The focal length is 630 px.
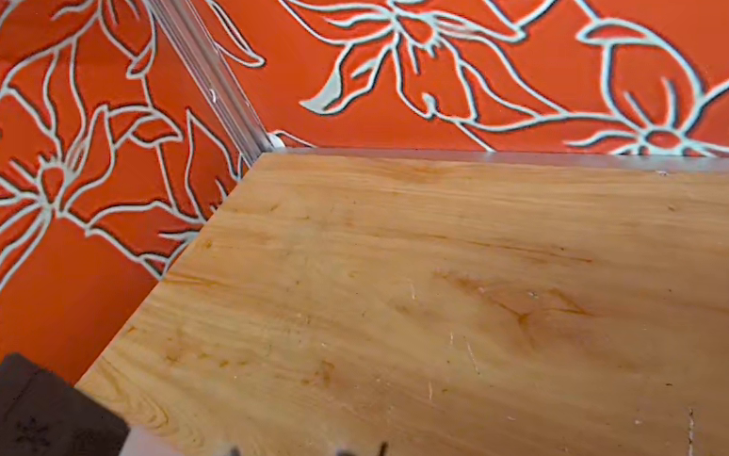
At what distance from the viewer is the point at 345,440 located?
489 millimetres

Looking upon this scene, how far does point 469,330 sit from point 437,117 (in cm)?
24.5

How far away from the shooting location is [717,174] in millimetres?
515

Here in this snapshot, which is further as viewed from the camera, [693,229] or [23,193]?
[23,193]

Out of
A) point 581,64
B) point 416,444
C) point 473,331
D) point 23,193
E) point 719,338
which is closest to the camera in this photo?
point 719,338

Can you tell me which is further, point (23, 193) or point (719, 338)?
point (23, 193)

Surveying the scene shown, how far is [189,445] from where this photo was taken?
0.547 m

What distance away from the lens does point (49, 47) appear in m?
0.648

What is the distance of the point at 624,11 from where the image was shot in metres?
0.496

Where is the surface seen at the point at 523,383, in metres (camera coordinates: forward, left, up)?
(0.463, -0.103, -0.094)

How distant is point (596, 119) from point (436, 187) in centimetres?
15.5

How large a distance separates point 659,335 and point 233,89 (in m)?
0.570

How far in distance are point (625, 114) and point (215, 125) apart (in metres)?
0.507

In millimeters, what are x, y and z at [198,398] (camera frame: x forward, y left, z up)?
(580, 153, -139)

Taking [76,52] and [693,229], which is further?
[76,52]

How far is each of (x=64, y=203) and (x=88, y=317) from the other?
12.8 cm

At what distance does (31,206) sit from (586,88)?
1.861ft

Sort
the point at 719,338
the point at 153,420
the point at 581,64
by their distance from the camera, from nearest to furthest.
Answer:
1. the point at 719,338
2. the point at 581,64
3. the point at 153,420

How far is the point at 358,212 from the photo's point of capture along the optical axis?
66.7 centimetres

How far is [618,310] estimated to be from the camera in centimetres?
47.0

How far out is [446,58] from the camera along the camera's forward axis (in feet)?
2.010

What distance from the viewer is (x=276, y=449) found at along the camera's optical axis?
20.00 inches

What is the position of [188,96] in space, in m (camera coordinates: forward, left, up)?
(0.797, 0.234, 0.163)
